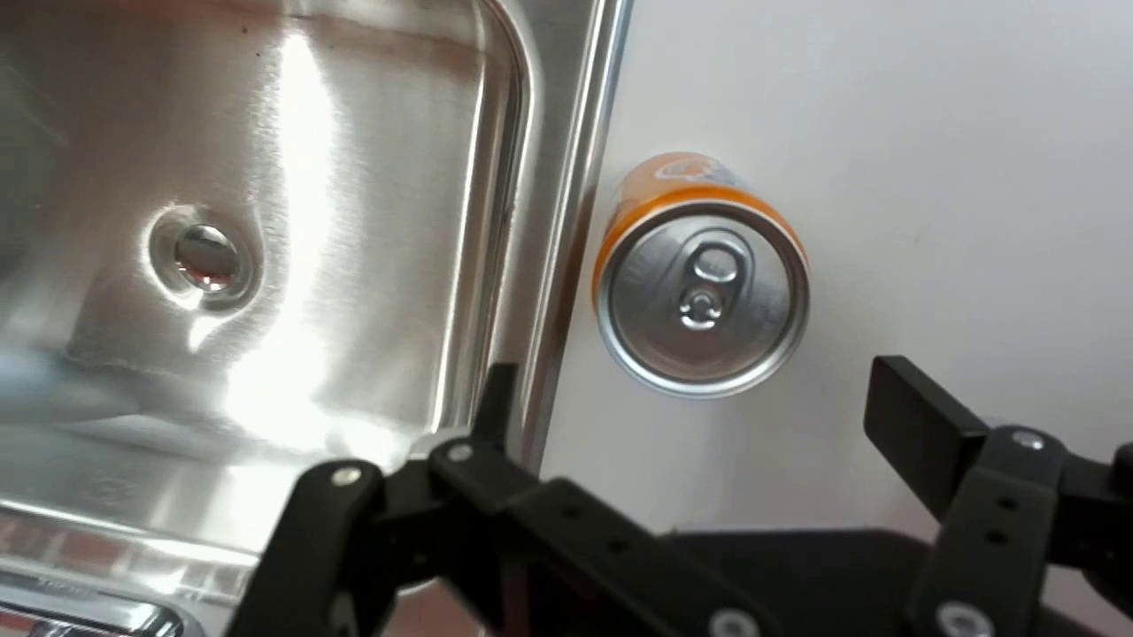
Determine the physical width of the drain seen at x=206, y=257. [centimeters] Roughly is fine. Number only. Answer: 4
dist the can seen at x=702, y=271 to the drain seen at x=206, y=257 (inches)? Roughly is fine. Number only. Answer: 14
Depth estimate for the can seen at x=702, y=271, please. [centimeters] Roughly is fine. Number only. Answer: 18
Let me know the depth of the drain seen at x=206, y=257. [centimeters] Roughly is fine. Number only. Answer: 42
